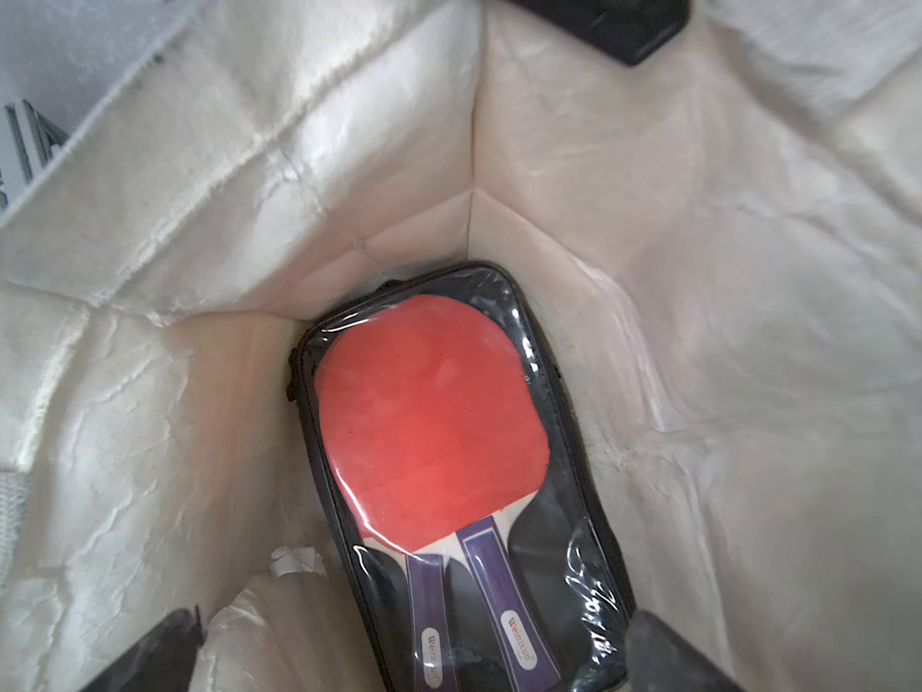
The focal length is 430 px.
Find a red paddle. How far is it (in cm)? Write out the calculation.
Location: (436, 441)
Opposite edges: (362, 534), (545, 471)
Apparent size = √((545 - 362)² + (534 - 471)²) = 194 px
Actual size ≈ 13.7 cm
Distance = focal length × actual size / apparent size = 430 × 13.7 / 194 = 30.4 cm
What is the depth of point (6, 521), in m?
0.13
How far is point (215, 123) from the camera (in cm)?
10.7
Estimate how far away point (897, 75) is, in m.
0.09
